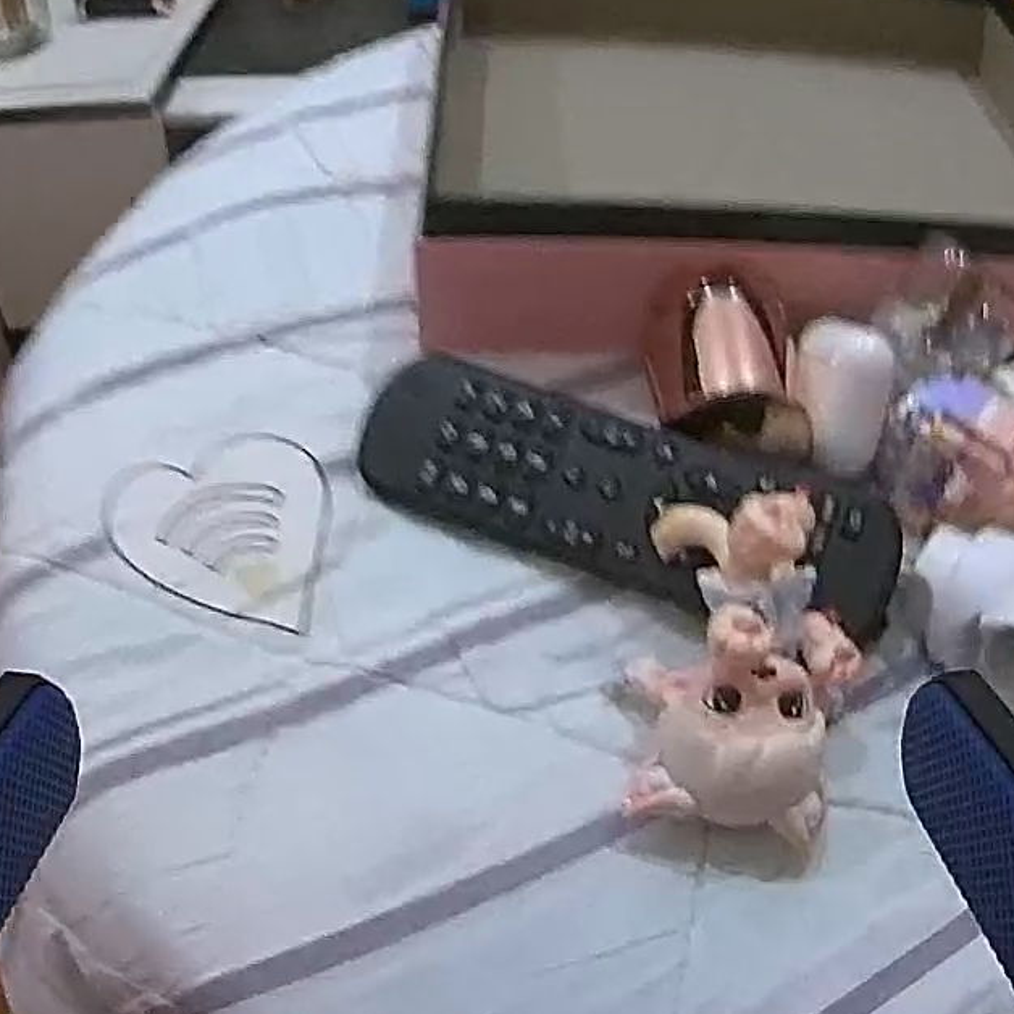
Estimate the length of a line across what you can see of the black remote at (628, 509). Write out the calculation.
Actual size: about 4.4 cm
Edge pixels: (607, 580), (653, 427)
Size in the image = sqrt((653 - 607)^2 + (580 - 427)^2) = 160 px
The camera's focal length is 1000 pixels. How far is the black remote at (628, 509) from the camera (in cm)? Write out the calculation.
Depth = focal length * actual size / size in the image = 1000 * 4.4 / 160 = 27.5 cm
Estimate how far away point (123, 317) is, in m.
0.327
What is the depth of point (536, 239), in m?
0.290
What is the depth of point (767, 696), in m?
0.206
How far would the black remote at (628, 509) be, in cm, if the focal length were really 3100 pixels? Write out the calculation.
Depth = focal length * actual size / size in the image = 3100 * 4.4 / 160 = 85.3 cm
